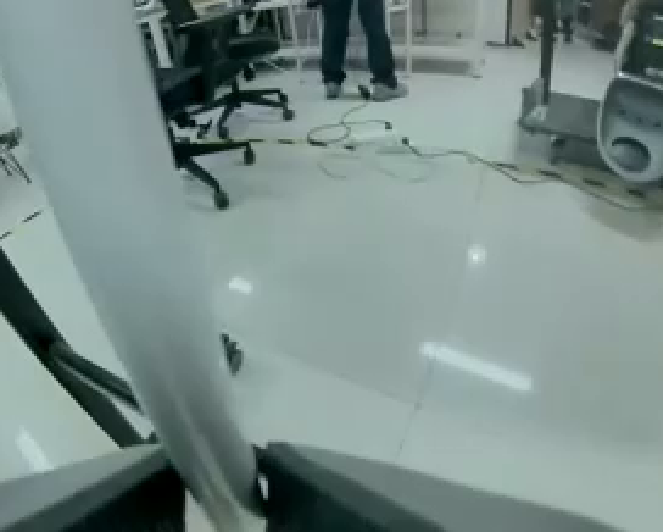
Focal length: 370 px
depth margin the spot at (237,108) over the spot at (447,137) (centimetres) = 56
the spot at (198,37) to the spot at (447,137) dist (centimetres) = 112
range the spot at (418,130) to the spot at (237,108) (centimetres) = 115
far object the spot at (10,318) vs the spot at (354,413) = spot at (354,413)
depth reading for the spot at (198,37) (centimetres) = 121
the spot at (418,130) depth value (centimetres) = 168
